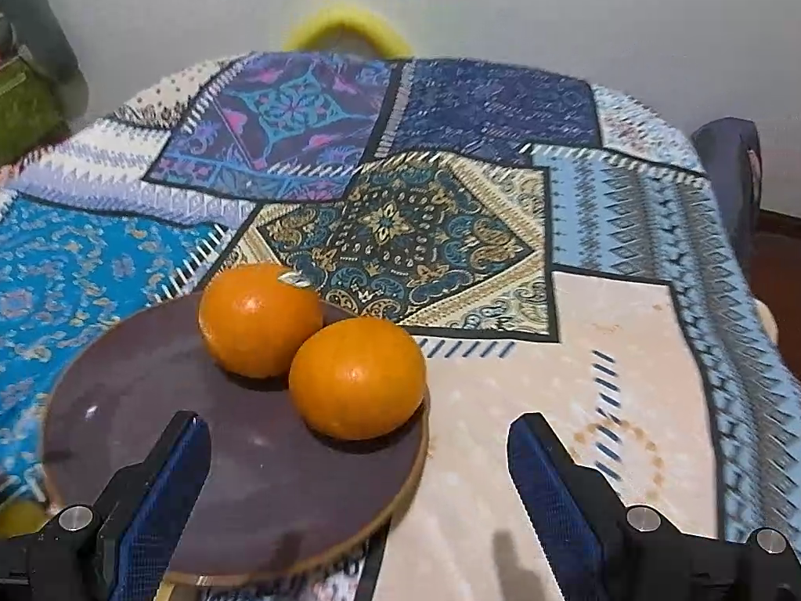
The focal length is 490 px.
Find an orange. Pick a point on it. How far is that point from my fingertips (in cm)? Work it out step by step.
Where the fingertips would meet: at (360, 434), depth ≈ 12.9 cm
Orange: at (359, 377), depth ≈ 20.6 cm
Forward = object depth − fingertip depth = 20.6 − 12.9 = 7.7 cm
Right of the fingertips ≈ 0.0 cm
Down from the fingertips ≈ -0.4 cm
Distance = √(forward² + right² + down²) = √(7.7² + 0.0² + (-0.4)²) = 7.7 cm
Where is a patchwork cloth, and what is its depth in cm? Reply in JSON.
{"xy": [524, 218], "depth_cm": 34.9}
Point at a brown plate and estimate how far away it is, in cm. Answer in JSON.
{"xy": [290, 497], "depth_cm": 20.1}
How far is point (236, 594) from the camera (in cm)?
17.4
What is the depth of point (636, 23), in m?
0.930
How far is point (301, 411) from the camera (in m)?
0.222
